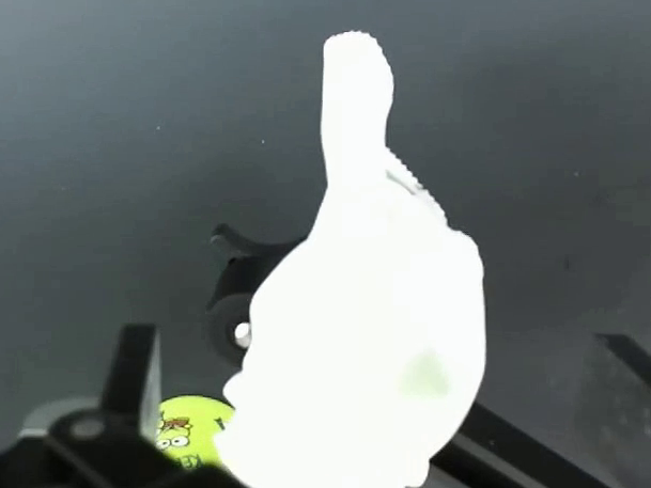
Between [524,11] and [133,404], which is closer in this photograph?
[133,404]

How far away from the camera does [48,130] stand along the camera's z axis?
0.441 m

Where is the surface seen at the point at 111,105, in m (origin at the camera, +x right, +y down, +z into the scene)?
(-0.121, -0.079, 0.436)

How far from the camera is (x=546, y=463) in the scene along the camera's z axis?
0.827 feet

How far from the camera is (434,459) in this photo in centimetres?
23.9

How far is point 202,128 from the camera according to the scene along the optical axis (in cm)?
44.1

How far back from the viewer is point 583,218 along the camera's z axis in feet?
1.517

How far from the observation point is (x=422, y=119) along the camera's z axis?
440mm

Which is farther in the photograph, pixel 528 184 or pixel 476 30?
pixel 528 184

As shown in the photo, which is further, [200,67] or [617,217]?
[617,217]

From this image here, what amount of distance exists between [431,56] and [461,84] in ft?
0.074

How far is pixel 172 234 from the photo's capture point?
0.466 metres

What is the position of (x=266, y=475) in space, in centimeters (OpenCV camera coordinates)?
(-1.6, 6.2, 20.6)

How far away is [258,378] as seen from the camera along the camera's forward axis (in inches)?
8.10

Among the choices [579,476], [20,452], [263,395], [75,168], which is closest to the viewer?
[20,452]

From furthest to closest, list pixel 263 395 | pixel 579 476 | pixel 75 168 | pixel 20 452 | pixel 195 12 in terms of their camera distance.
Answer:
pixel 75 168 > pixel 195 12 > pixel 579 476 > pixel 263 395 > pixel 20 452

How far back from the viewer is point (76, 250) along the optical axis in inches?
18.52

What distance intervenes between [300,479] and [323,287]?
50mm

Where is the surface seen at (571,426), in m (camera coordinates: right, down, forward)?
(0.154, 0.116, 0.517)

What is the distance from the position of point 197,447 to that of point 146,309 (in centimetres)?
9.4

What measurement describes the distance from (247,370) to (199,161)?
25.8 centimetres

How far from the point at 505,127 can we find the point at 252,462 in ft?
0.945

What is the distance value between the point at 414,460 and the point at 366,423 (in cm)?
2.0
